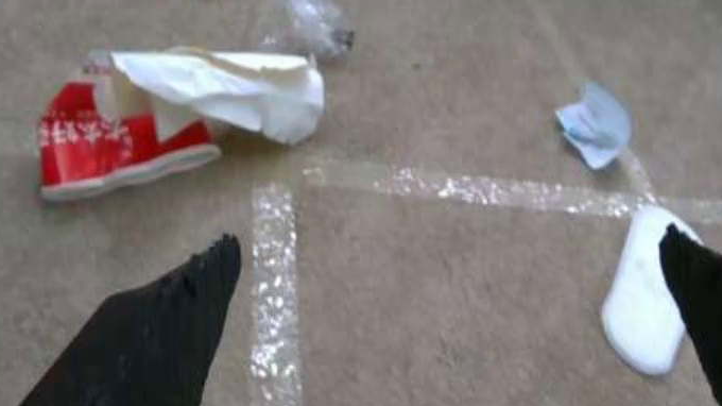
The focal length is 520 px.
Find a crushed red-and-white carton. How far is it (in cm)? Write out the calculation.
Position in the image: (136, 118)
Edge pixels: (39, 137), (315, 70)
Span in the image = √((315 - 39)² + (137 - 70)²) = 284 px
Real span ≈ 28.0 cm
Depth = focal length × real span / span in the image = 520 × 28.0 / 284 = 51.3 cm
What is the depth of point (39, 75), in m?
0.568
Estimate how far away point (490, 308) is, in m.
0.549
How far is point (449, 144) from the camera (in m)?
0.703
